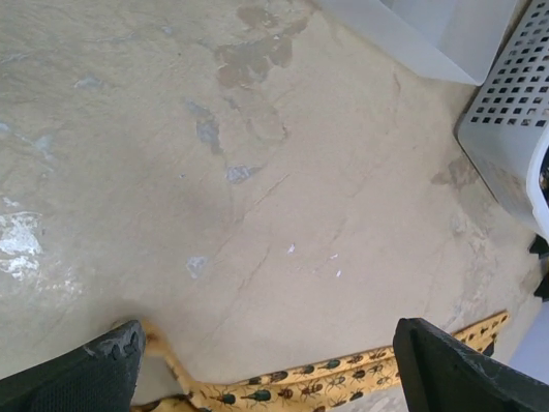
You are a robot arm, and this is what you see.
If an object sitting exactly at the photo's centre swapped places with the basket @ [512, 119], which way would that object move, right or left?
Right.

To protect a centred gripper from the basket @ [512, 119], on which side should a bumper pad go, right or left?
Right.

